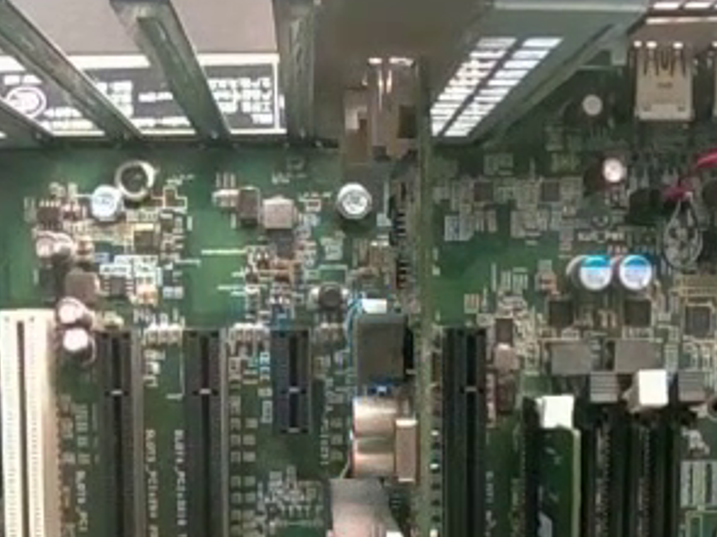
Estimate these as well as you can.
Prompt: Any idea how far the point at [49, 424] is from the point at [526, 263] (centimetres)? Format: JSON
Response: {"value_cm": 11.8}

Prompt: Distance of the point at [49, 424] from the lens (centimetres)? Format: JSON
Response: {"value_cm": 21.7}

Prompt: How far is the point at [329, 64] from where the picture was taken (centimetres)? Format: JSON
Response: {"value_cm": 15.1}

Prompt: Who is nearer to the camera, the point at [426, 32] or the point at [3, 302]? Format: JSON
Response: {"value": "point at [426, 32]"}

